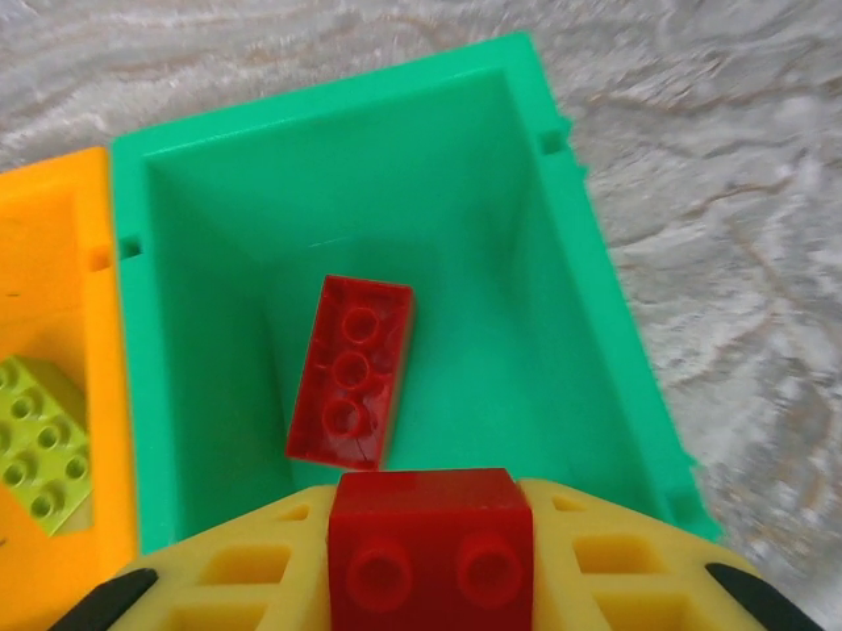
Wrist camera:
the studs-up lime lego seen at (x=45, y=467) left-right relation to gripper = left
camera depth of the studs-up lime lego seen at (x=45, y=467) (centimetres) = 17.9
